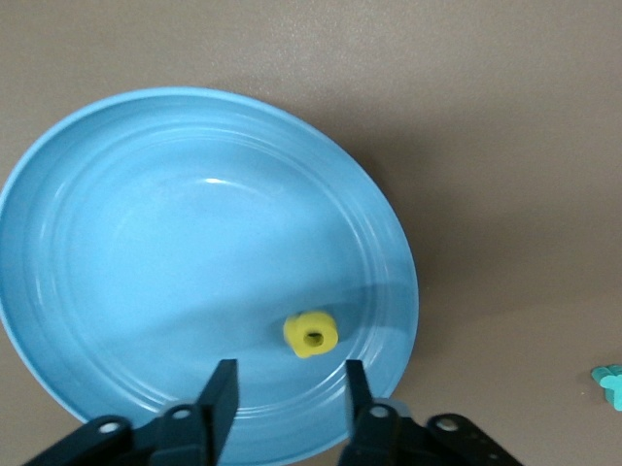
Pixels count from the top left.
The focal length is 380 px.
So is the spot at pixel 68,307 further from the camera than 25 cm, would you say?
No
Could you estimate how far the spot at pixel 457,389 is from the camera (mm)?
214 mm.
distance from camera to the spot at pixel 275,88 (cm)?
I'd estimate 16.5 cm.
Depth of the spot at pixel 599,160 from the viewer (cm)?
About 16.9 cm.
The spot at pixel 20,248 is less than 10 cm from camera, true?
No
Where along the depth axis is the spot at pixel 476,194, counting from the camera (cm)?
It's about 17.7 cm away.
